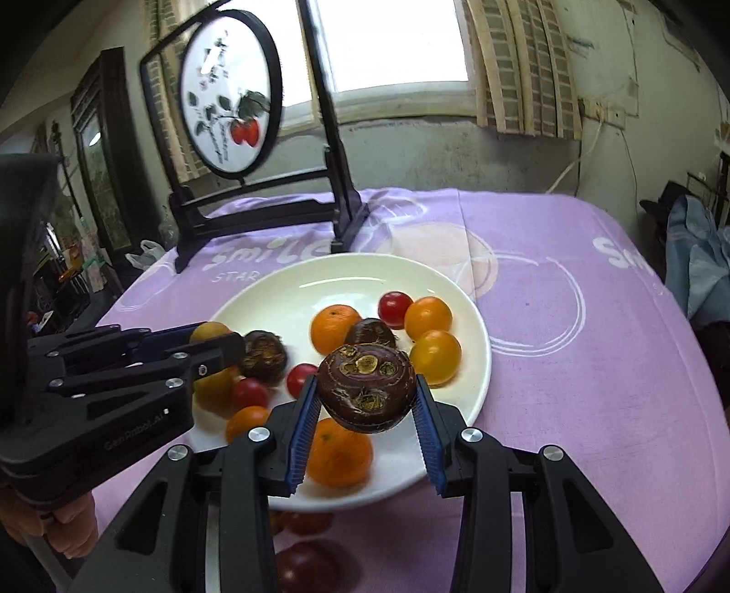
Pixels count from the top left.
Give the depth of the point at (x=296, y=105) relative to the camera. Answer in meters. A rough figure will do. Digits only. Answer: 0.86
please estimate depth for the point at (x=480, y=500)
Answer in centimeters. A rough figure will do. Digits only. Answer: 5
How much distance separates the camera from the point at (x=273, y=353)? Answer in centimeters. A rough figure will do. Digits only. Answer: 22
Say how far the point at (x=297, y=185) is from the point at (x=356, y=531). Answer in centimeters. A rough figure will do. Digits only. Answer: 116
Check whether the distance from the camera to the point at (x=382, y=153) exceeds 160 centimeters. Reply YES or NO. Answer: NO.
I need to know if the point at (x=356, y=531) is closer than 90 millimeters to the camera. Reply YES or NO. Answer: NO.
